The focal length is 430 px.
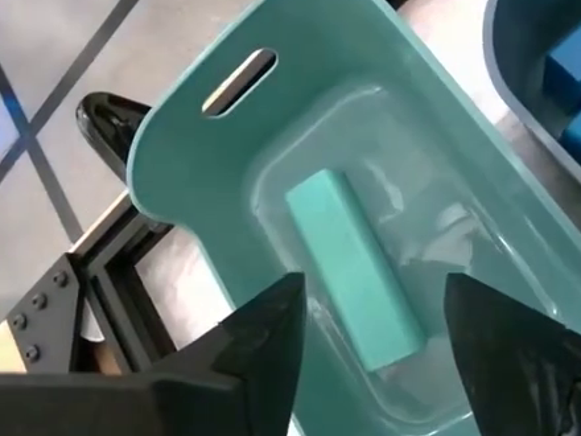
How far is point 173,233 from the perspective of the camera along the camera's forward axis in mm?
224

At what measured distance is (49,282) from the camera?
236 mm

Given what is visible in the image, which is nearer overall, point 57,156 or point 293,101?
point 293,101

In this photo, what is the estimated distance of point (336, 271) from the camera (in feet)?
0.547

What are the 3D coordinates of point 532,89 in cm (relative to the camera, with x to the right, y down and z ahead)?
(8.7, -4.6, 14.6)

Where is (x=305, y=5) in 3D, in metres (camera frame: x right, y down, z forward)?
(0.005, -0.070, 0.142)

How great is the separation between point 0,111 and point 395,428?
7.072ft

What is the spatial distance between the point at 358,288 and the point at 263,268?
0.145ft

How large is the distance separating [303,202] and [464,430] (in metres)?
0.106

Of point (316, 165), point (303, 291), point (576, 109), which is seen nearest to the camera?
point (303, 291)

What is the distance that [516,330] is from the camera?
7.0cm

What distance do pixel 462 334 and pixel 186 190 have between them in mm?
122

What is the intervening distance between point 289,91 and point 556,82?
9.7 cm

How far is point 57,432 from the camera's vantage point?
38 mm

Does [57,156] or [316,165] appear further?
[57,156]

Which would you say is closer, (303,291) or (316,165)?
(303,291)

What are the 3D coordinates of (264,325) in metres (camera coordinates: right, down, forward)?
(-0.004, 0.019, 0.077)

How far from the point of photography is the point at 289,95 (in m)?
0.176

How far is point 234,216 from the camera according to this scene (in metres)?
0.192

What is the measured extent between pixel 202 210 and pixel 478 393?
0.127 meters

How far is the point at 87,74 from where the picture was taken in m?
1.607

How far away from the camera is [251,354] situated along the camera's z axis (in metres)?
0.066

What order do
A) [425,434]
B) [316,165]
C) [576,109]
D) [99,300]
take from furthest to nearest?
1. [99,300]
2. [316,165]
3. [425,434]
4. [576,109]
